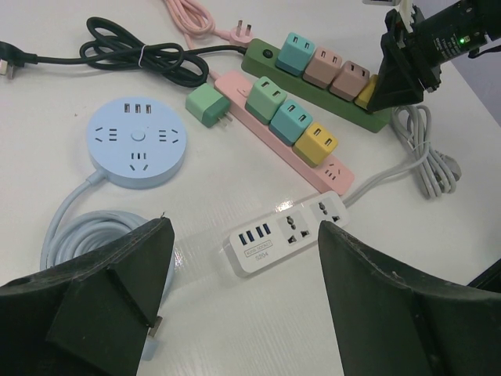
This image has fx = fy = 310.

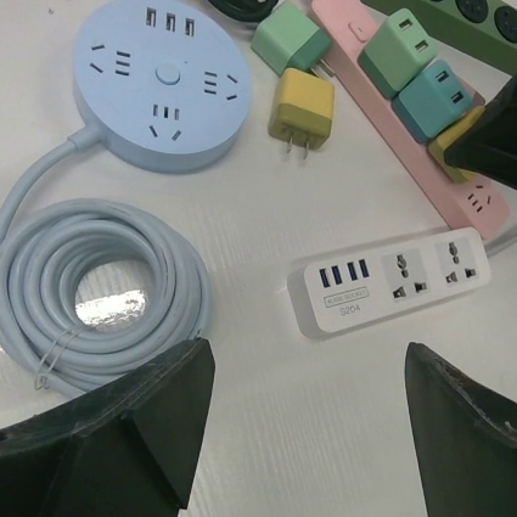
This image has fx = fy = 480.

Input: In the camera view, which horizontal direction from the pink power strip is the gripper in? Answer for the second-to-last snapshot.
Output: left
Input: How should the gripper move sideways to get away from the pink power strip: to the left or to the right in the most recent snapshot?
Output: left
